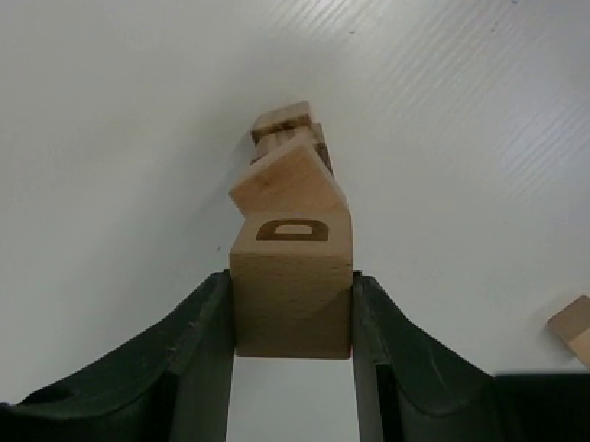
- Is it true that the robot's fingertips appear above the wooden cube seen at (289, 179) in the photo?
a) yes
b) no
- b
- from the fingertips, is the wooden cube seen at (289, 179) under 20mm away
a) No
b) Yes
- a
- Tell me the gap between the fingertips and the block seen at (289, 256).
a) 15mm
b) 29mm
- a
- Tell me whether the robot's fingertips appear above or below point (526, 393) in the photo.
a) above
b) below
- a
